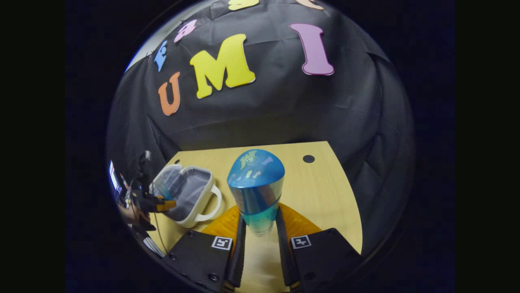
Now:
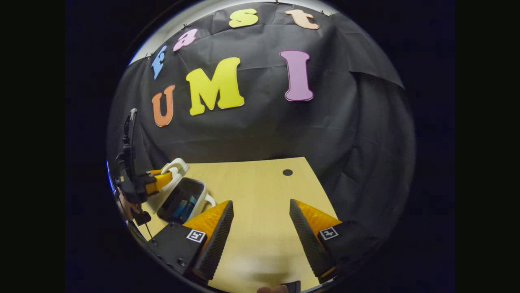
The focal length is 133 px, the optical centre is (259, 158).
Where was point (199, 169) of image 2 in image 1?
[209, 156]
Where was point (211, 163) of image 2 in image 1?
[223, 149]
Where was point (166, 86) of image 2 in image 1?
[171, 74]
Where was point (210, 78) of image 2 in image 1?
[215, 57]
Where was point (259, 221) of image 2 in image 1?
hidden
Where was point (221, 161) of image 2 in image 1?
[234, 146]
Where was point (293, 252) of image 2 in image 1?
hidden
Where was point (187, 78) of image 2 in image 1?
[191, 62]
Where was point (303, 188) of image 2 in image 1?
[326, 178]
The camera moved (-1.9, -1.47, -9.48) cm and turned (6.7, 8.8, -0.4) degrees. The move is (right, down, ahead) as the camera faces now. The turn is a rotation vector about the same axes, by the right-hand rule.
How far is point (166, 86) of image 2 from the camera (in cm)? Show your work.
Same point in image 1: (171, 74)
Lens distortion: too large to triangulate
Estimated depth ≈ 59.8 cm
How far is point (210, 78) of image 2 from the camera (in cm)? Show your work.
Same point in image 1: (215, 57)
Lens distortion: too large to triangulate
Estimated depth ≈ 59.2 cm
